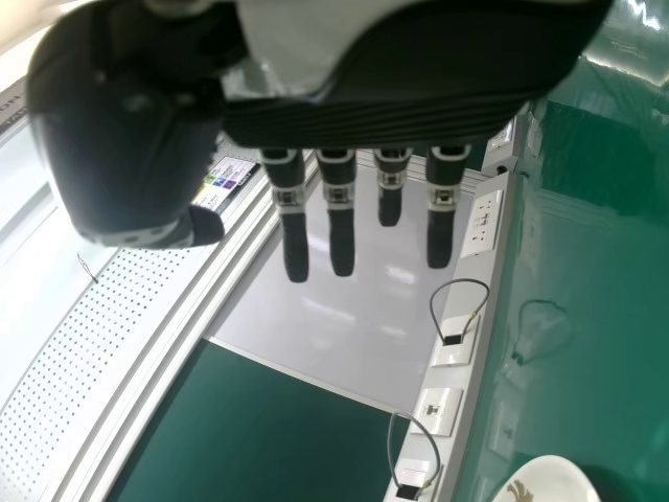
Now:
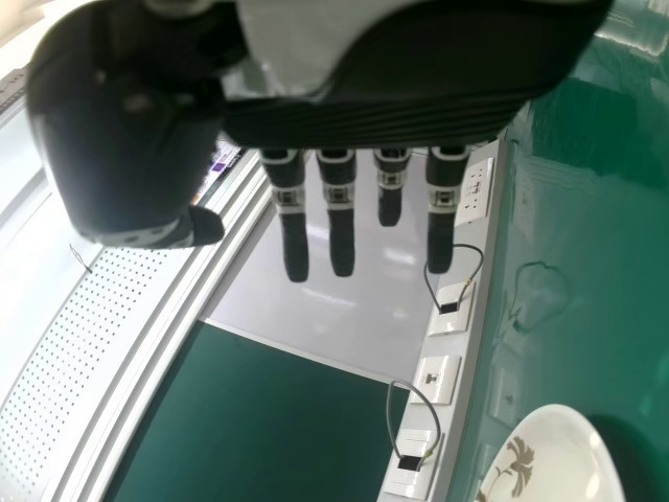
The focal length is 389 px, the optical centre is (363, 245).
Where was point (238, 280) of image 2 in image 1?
[244, 301]
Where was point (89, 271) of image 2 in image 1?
[95, 281]
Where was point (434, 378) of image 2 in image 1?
[435, 409]
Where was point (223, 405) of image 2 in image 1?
[224, 424]
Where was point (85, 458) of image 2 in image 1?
[83, 468]
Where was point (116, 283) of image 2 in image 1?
[122, 296]
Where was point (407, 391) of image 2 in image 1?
[407, 421]
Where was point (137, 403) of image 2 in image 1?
[138, 417]
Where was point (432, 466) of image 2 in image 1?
[429, 497]
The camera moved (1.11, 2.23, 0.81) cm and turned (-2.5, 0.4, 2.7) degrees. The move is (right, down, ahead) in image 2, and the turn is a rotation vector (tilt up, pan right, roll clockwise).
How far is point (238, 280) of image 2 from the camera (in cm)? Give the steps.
In image 1: (244, 301)
Lens distortion: small
With the camera's turn undone = (244, 301) rotated by (2.5, -0.4, -2.7) degrees = (244, 289)
Shift in y = 289 - 280 = 9 px, too small to triangulate
Depth by eye ≈ 89.3 cm
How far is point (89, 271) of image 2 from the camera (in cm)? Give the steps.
In image 1: (95, 281)
Lens distortion: too large to triangulate
Depth by eye ≈ 88.4 cm
